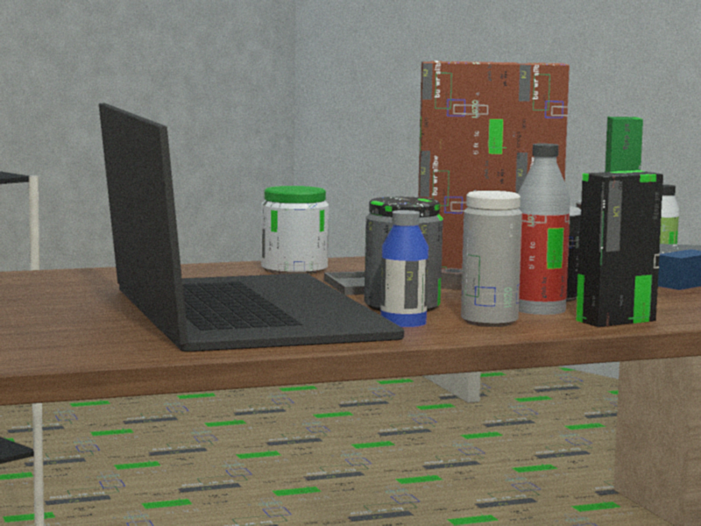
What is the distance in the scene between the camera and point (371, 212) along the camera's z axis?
5.828 ft

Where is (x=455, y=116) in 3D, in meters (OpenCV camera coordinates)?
(0.132, -0.185, 1.939)

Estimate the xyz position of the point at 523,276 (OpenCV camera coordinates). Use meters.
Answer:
(0.200, 0.016, 1.784)

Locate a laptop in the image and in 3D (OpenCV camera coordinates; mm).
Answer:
(208, 299), at (-163, 42, 1769)

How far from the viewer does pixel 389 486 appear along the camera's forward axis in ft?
13.577

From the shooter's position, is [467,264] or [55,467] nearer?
[467,264]

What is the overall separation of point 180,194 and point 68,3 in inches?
35.06

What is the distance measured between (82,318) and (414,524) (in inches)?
88.70

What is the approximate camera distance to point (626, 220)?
67.28 inches

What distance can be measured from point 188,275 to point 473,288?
454 mm

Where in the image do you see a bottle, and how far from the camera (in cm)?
(405, 272), 168.8 cm

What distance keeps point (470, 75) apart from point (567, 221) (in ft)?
0.854

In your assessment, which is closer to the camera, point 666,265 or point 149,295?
point 149,295

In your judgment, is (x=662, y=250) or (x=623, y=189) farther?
(x=662, y=250)

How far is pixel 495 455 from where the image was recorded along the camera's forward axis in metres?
4.447

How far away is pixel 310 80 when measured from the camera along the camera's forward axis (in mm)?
6308

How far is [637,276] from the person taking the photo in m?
1.729

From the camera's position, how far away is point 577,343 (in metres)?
1.657

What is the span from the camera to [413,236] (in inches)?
66.54
